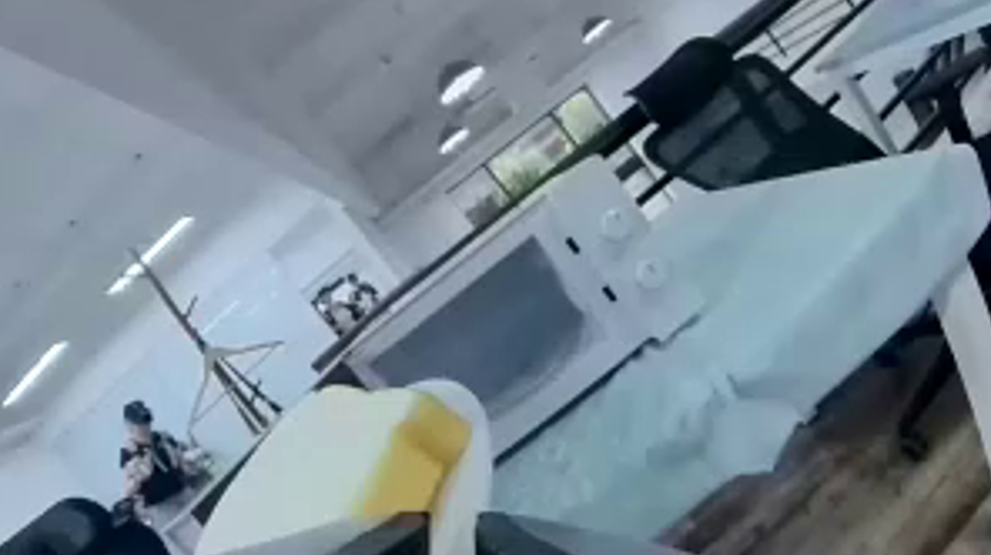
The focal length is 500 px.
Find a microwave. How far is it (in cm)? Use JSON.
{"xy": [557, 292], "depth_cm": 66.2}
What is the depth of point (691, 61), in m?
1.269
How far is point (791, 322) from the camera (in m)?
0.474
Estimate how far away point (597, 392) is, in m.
0.637
